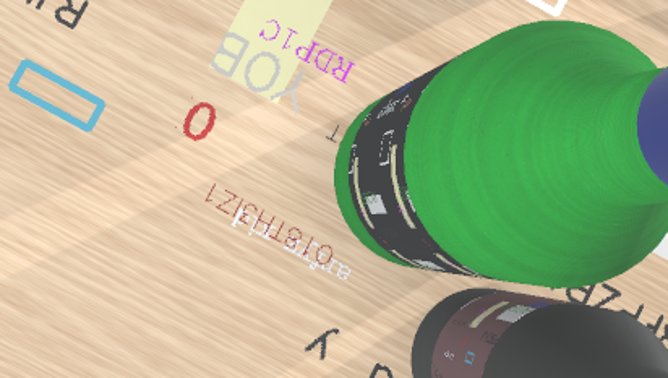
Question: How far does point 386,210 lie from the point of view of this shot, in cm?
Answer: approx. 45.9 cm

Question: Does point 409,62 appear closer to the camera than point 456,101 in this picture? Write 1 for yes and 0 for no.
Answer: 0

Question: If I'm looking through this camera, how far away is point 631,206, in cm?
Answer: approx. 33.2 cm

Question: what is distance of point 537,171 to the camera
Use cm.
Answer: approx. 34.0 cm

